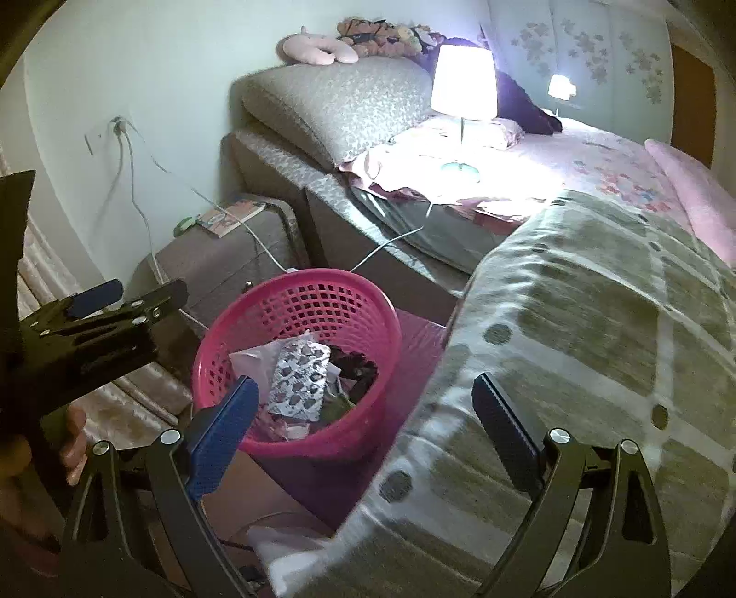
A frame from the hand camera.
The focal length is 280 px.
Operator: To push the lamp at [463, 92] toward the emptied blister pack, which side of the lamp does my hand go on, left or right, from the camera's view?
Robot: right
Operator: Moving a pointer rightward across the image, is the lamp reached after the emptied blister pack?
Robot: yes
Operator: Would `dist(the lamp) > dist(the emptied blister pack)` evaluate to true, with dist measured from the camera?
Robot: yes
